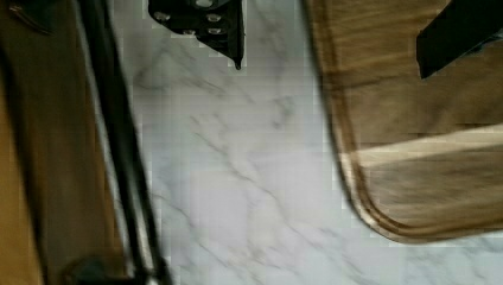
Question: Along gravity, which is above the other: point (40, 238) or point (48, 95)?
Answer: point (40, 238)

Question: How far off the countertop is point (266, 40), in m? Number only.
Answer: 0.000

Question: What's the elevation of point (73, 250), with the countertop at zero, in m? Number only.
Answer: 0.081

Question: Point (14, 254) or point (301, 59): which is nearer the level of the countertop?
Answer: point (301, 59)

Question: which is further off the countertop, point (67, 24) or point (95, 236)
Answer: point (95, 236)

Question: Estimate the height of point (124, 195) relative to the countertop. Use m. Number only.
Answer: 0.081

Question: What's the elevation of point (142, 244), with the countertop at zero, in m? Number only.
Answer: 0.084

